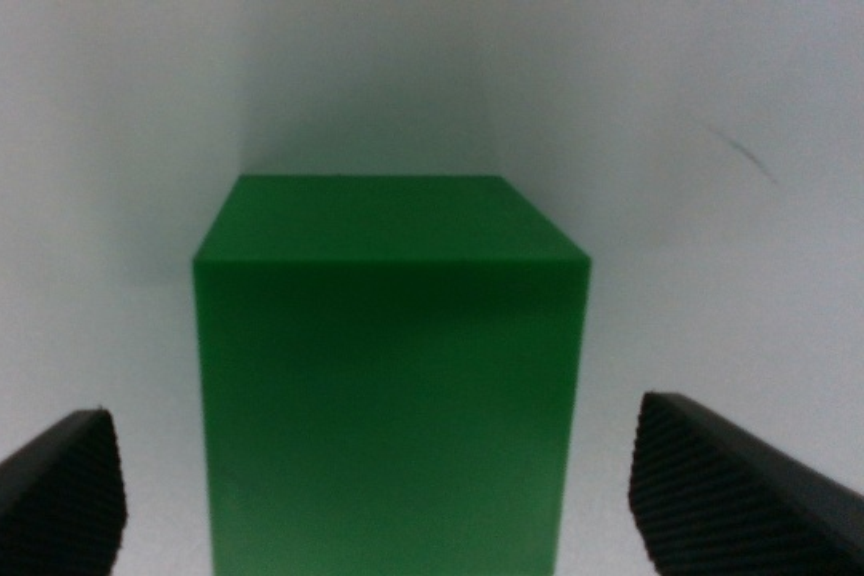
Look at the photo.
how to center the jaws on the green cube located at x=392, y=400? left or right, up or down, how much
Report lengths in inches.
=> Right by 0.1 inches, then up by 0.4 inches
